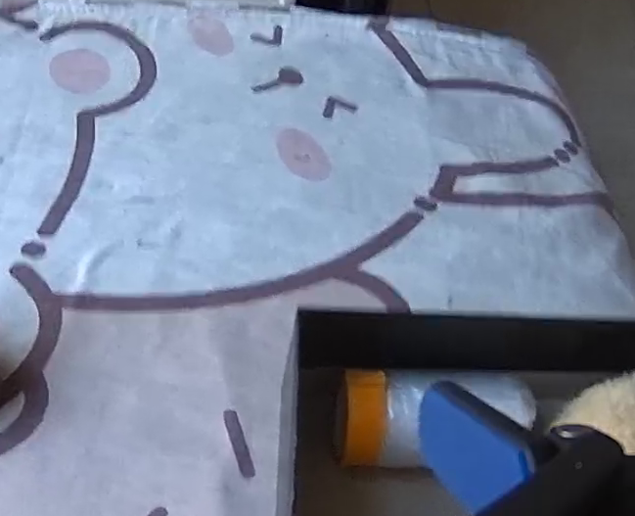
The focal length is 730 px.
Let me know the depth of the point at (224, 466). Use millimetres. approximately 316 millimetres
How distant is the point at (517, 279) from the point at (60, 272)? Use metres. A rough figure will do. approximately 0.25 metres
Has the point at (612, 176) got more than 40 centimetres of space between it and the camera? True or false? true
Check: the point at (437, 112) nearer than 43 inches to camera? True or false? true
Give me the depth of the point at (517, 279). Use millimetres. approximately 403 millimetres
